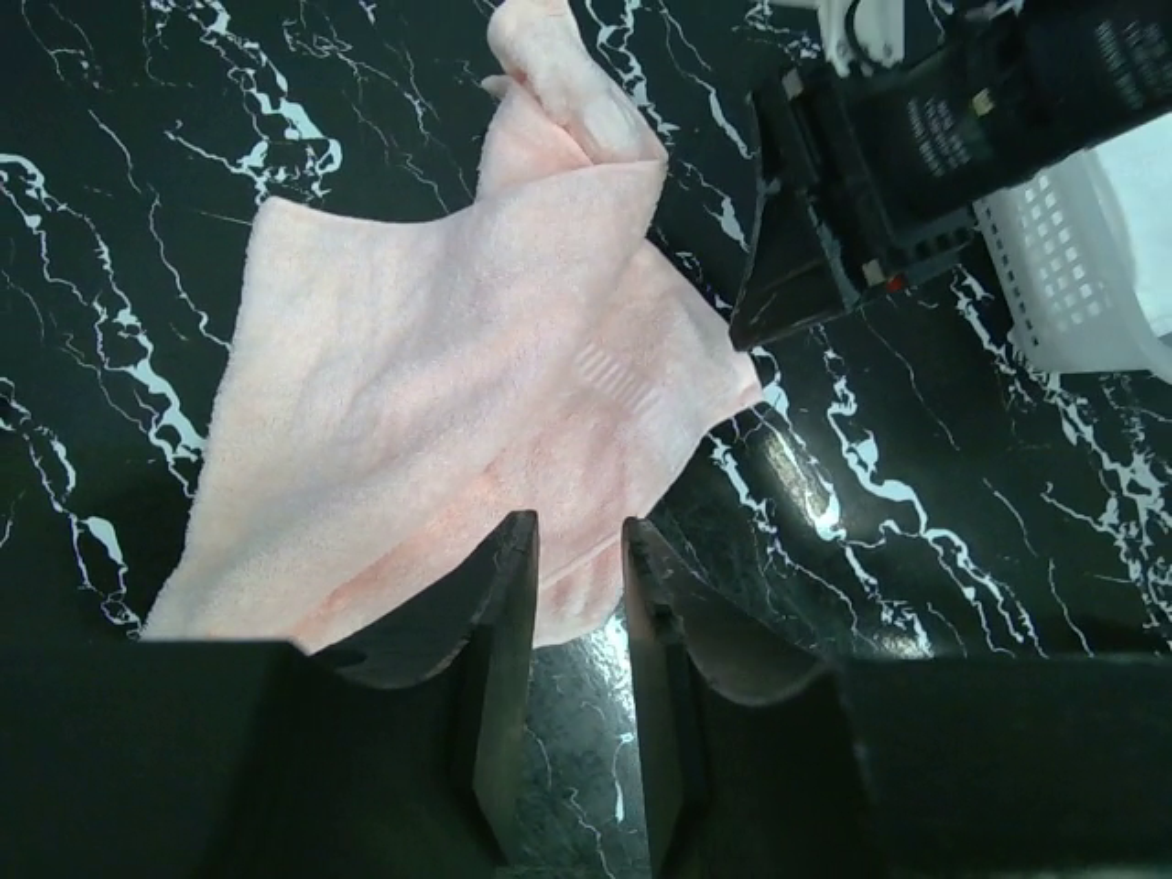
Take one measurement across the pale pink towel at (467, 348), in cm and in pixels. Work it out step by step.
True size ≈ 25.6 cm
Edge pixels: (245, 288), (723, 419)
Apparent size = sqrt((723 - 245)^2 + (419 - 288)^2) = 496 px
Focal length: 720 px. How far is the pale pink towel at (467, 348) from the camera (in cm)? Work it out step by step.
Depth = focal length * true size / apparent size = 720 * 25.6 / 496 = 37.2 cm
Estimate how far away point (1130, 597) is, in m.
0.418
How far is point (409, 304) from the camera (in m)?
0.369
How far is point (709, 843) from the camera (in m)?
0.066
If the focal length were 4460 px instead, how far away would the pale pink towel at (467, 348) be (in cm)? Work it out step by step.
Depth = focal length * true size / apparent size = 4460 * 25.6 / 496 = 230.2 cm
